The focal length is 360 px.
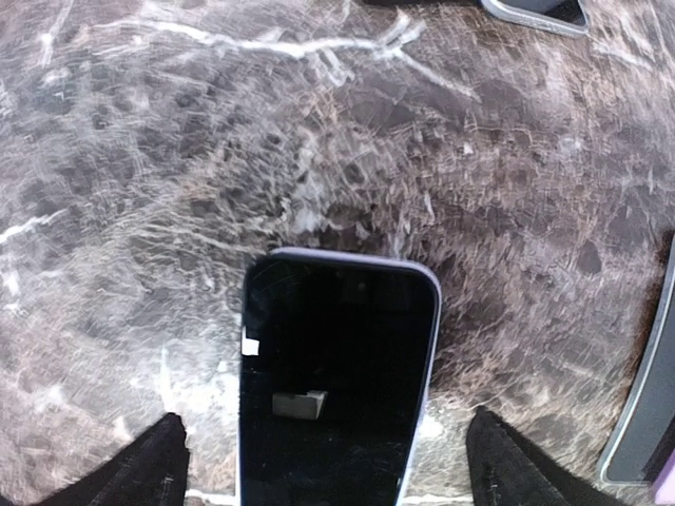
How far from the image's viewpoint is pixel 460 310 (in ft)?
0.477

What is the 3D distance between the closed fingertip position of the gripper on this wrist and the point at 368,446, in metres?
0.050

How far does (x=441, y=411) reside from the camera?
5.71 inches

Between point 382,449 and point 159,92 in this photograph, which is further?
point 159,92

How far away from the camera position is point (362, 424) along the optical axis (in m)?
0.132

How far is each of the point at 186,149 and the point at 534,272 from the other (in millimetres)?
170

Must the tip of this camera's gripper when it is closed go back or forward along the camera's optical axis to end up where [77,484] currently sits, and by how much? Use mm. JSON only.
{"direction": "back", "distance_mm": 39}

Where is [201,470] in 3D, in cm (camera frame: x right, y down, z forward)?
(-6.4, 11.1, 15.5)

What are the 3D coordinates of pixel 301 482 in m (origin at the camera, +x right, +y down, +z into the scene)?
(-0.012, 0.099, 0.135)

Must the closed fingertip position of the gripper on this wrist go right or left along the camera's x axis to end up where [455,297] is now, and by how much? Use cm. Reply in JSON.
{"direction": "right", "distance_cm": 5.3}

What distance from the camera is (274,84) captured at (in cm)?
15.5

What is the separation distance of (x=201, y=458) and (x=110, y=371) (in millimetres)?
66

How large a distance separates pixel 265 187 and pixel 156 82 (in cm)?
8.8

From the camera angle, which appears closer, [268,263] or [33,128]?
[268,263]

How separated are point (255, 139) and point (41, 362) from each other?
184 millimetres

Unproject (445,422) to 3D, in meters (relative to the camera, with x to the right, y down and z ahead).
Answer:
(0.053, 0.076, 0.145)

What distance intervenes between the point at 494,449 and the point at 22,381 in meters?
0.261

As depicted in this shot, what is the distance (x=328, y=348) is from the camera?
0.435 ft

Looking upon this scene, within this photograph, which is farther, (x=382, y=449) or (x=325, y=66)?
(x=325, y=66)

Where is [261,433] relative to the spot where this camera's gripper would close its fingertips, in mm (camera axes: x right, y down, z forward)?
(-28, 22, 42)

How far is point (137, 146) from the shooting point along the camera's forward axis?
6.33 inches

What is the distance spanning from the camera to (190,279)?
6.16 inches

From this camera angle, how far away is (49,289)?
6.51 inches

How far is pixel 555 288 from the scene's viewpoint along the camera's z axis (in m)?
0.141

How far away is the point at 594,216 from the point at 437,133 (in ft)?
0.285
